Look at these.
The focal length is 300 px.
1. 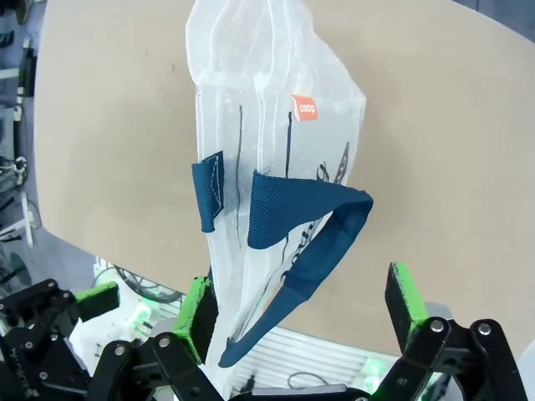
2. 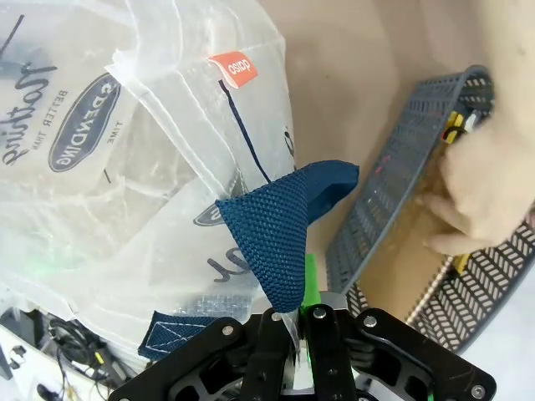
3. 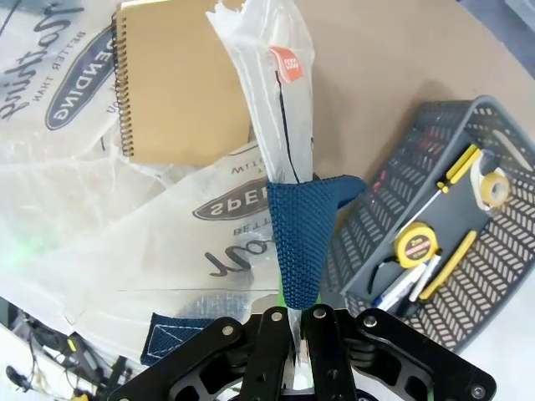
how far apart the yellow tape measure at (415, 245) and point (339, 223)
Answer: About 4.5 in, straight-line.
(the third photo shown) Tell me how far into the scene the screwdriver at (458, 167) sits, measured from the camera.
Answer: Around 13.5 in.
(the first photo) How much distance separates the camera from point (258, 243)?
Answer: Looks like 6.2 in.
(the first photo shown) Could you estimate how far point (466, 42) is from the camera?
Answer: Roughly 12.1 in.
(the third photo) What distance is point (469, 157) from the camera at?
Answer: 13.2 in or so.
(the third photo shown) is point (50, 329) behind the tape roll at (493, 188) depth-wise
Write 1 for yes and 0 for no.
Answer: 1
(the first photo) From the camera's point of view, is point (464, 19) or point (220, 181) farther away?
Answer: My answer is point (464, 19).
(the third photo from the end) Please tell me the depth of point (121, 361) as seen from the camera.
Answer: The depth is 3.1 in.
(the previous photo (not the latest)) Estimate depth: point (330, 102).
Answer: Point (330, 102) sits about 13.3 in away.
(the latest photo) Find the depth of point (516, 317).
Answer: Point (516, 317) sits about 17.5 in away.
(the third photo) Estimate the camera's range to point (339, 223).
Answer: Roughly 15.3 in from the viewpoint.
